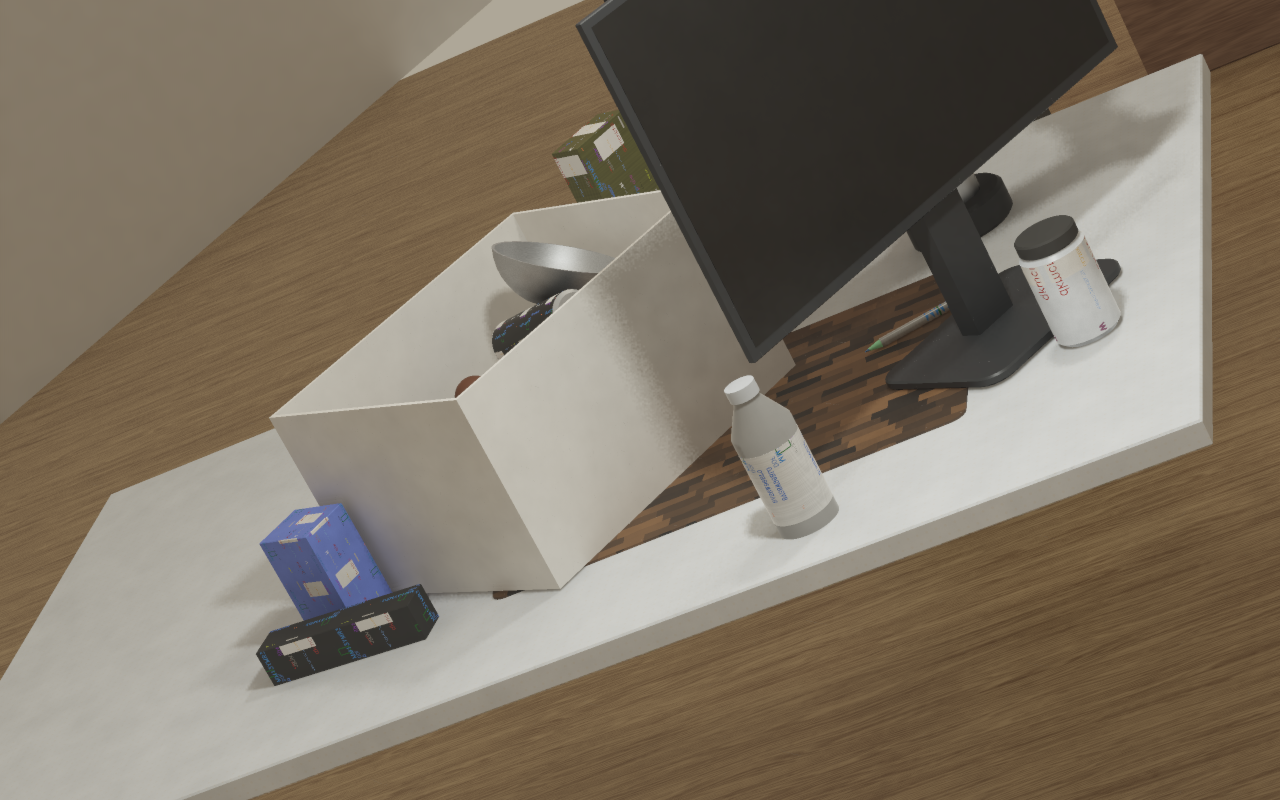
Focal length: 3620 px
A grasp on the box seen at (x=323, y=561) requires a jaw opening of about 0.1 metres.
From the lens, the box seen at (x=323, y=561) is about 3.6 metres away.
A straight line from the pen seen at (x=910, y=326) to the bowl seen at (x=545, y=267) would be 0.4 metres long.
